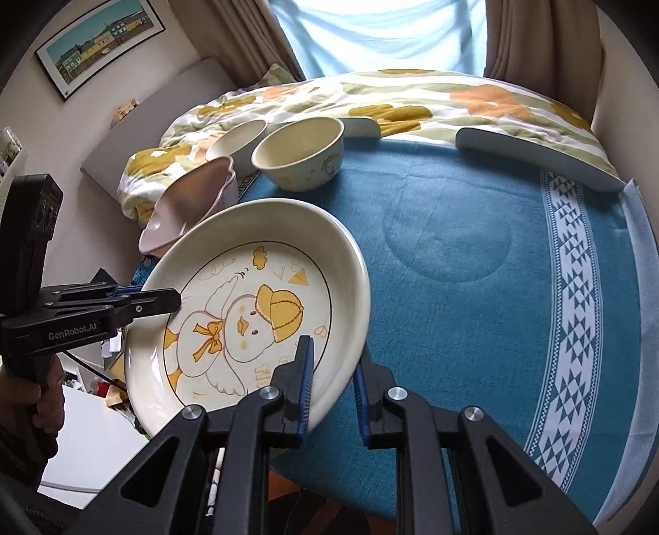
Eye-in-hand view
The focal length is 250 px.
I wonder if point (191, 165) is further away from the camera than point (523, 131).
1. Yes
2. No
1. Yes
What is the depth value of point (410, 307)?
1. 0.394 metres
2. 0.199 metres
2. 0.199 metres
Is the camera closer to point (320, 70) than to point (154, 335)?
1. Yes
2. No
2. No
Which is the more faraway one, point (264, 154) or point (130, 233)?
1. point (264, 154)
2. point (130, 233)
2. point (130, 233)
how far apart point (320, 70) and point (191, 165)
1. 1.823 metres
2. 1.074 metres
2. 1.074 metres
